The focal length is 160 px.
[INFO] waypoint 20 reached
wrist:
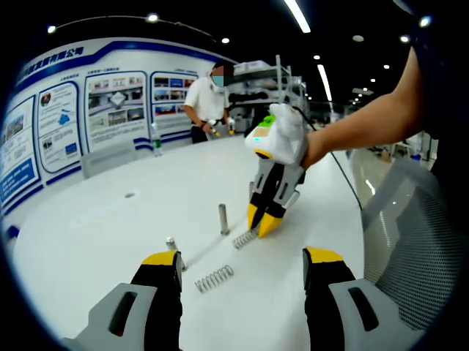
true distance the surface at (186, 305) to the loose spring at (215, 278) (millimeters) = 57
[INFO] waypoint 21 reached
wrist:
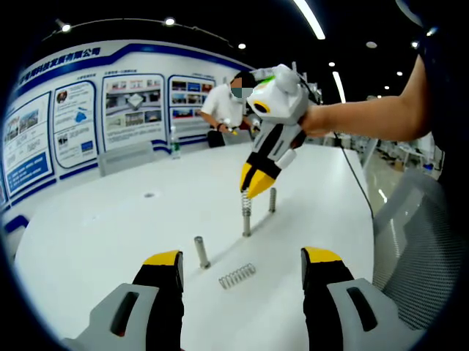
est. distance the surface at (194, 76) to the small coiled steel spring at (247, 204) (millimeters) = 2648
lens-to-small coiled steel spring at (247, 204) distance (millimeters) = 259
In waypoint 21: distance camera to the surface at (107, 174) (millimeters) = 737
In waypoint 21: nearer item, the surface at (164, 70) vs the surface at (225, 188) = surface at (225, 188)
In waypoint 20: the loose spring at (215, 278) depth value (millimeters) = 177
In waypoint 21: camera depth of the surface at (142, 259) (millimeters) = 205
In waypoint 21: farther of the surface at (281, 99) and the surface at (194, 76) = surface at (194, 76)
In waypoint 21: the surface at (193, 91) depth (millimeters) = 2181
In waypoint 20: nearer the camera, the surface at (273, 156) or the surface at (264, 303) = surface at (264, 303)
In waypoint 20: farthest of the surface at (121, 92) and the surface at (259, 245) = surface at (121, 92)
